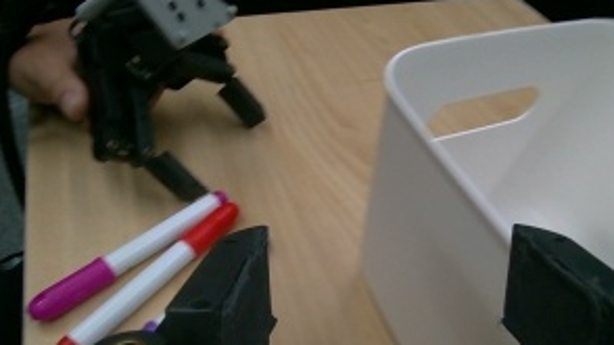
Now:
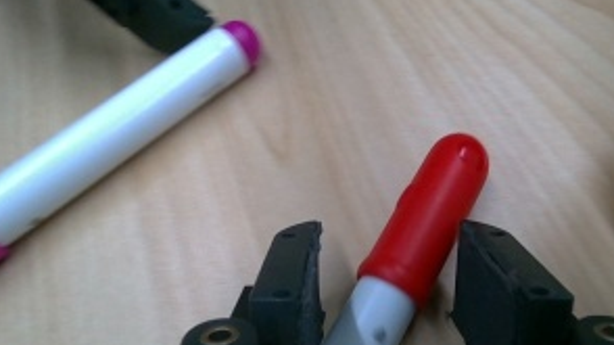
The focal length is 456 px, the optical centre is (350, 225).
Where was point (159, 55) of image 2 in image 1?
[183, 203]
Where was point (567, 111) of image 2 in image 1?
[356, 236]
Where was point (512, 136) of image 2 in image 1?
[331, 245]
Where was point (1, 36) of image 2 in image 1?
[105, 188]
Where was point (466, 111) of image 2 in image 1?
[314, 234]
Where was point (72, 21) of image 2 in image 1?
[139, 183]
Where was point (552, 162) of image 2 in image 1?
[346, 255]
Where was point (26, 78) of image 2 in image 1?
[118, 208]
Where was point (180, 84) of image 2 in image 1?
[193, 217]
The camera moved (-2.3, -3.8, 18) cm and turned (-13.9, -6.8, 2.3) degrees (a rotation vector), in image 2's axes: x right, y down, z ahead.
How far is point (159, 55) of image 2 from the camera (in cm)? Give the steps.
In image 1: (183, 203)
Lens distortion: small
Corrected for the turn = (183, 203) rotated by (13.9, 6.8, -2.3) degrees = (234, 97)
Parallax in x = 234 - 159 = 75 px
Pixels from centre = 234 - 350 = -116 px
Depth = (focal length * move right - pixels from centre * move ahead) / parallax = (456 * (-2.3) - (-116) * 18) / 75 = (-1048.8 - (-2088)) / 75 = 1039.2 / 75 = 13.9 cm
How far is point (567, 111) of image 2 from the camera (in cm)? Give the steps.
In image 1: (356, 236)
Lens distortion: small
Corrected for the turn = (356, 236) rotated by (13.9, 6.8, -2.3) degrees = (410, 122)
Parallax in x = 410 - 567 = -157 px
Pixels from centre = 410 - 350 = 60 px
Depth = (focal length * move right - pixels from centre * move ahead) / parallax = (456 * (-2.3) - 60 * 18) / (-157) = (-1048.8 - 1080) / (-157) = -2128.8 / (-157) = 13.6 cm
